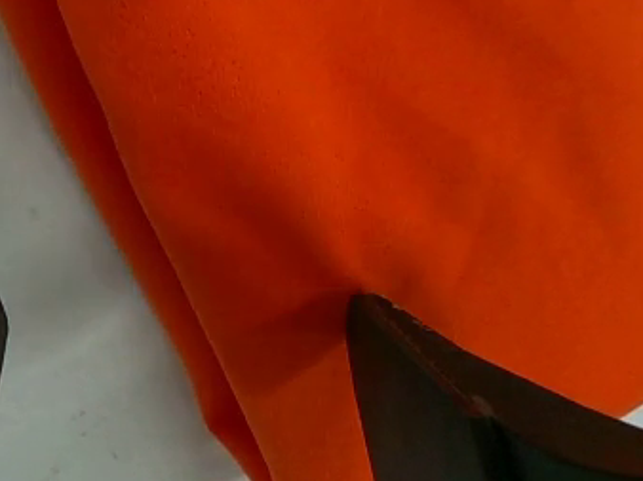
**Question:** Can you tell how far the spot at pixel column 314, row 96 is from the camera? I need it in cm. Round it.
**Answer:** Roughly 14 centimetres from the viewpoint.

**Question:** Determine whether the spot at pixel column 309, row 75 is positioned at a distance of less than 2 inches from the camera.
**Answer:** Nope.

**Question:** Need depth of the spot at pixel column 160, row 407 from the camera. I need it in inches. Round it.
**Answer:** Close to 7 inches.

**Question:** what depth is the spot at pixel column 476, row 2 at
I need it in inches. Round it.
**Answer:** Maybe 6 inches.

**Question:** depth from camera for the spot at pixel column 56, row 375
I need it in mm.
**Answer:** About 164 millimetres.

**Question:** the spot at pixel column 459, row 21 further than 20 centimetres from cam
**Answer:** Nope.

